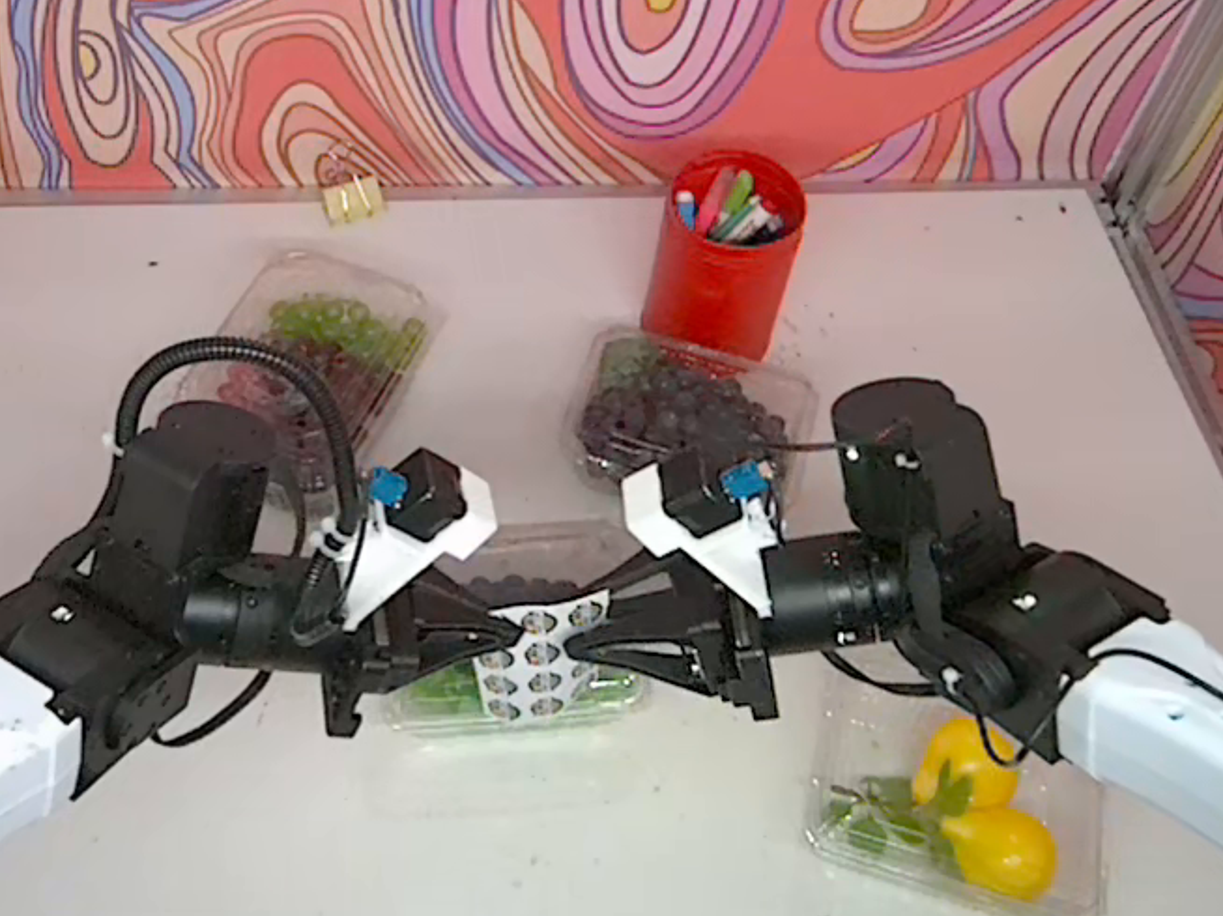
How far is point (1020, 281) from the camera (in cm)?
121.0
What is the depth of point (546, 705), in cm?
77.7
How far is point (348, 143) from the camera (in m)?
1.222
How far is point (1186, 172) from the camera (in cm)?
119.5
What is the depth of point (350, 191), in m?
1.207
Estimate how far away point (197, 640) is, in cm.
61.8
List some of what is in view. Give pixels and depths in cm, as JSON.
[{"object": "red pen cup", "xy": [730, 236], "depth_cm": 105.9}]
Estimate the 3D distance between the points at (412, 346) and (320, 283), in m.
0.091
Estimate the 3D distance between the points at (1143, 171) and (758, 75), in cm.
36.7
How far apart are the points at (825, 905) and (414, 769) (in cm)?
27.0
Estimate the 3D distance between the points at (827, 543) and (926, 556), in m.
0.066
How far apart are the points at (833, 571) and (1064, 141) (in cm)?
74.3
